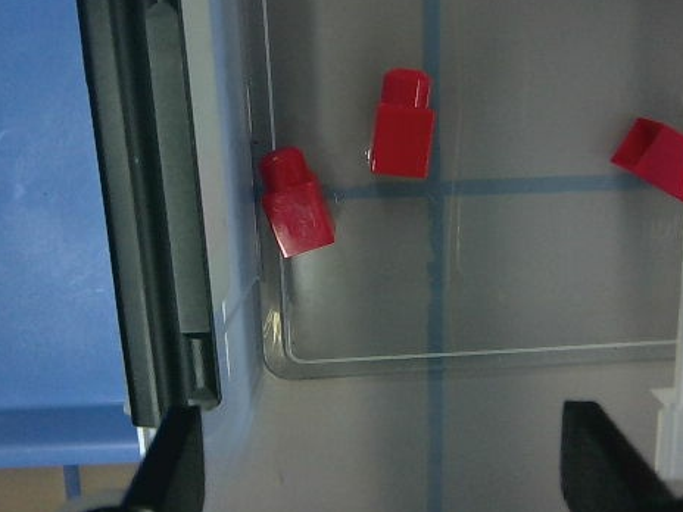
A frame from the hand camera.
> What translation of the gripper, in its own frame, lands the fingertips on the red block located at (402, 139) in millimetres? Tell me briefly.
Roughly 26 millimetres right, 57 millimetres up and 208 millimetres forward.
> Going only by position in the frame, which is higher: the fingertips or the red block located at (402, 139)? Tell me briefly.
In the frame, the red block located at (402, 139) appears higher than the fingertips.
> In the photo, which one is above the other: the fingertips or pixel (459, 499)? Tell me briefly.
In the photo, the fingertips are above pixel (459, 499).
